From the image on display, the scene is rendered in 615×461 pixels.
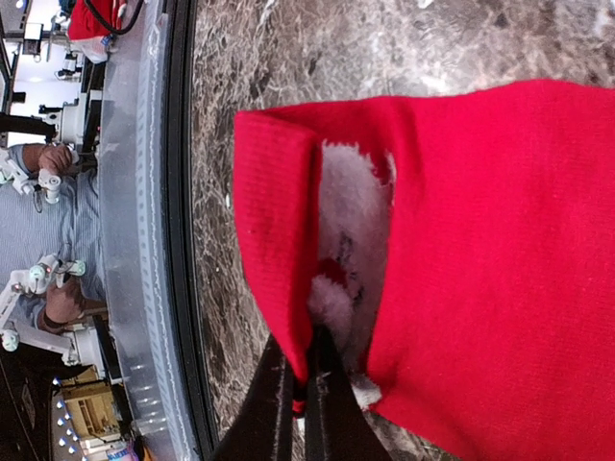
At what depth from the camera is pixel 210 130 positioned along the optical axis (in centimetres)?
14.6

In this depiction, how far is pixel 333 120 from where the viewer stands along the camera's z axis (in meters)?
0.065

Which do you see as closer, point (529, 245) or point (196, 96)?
point (529, 245)

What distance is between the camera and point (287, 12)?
0.097m

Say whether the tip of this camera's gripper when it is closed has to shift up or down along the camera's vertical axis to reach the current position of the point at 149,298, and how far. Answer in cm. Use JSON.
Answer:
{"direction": "down", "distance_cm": 2.5}

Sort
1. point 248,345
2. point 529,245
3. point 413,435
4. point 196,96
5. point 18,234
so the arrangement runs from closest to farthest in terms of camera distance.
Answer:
1. point 529,245
2. point 413,435
3. point 248,345
4. point 196,96
5. point 18,234

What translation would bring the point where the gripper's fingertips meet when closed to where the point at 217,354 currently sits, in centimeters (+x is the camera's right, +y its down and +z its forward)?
(-4.3, 3.4, 7.9)

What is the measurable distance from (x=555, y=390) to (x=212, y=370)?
0.548ft

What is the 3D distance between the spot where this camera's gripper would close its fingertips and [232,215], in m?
0.070

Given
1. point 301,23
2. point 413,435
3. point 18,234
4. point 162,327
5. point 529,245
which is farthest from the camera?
point 18,234

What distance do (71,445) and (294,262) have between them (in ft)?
14.198

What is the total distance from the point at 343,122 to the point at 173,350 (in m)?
0.217

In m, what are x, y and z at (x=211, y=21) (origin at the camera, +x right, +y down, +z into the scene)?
(-0.045, -0.110, 0.145)

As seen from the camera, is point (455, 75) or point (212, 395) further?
point (212, 395)

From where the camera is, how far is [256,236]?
64 mm

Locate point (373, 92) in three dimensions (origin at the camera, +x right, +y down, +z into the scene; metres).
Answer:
(0.019, -0.034, 0.075)

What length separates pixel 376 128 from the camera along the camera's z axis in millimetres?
62

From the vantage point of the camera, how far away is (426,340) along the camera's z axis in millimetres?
56

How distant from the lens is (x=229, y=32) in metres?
0.129

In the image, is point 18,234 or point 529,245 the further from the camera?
point 18,234

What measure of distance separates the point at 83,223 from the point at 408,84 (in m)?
0.925

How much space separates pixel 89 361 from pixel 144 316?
2.410 ft

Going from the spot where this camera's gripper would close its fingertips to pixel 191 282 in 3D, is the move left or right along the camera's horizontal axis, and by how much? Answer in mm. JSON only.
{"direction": "left", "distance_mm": 61}

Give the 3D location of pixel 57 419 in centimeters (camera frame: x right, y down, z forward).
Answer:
(-260.6, 203.3, 250.1)

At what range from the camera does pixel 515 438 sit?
4.1 cm

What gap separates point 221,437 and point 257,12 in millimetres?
227

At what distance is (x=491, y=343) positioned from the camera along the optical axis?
0.150 ft
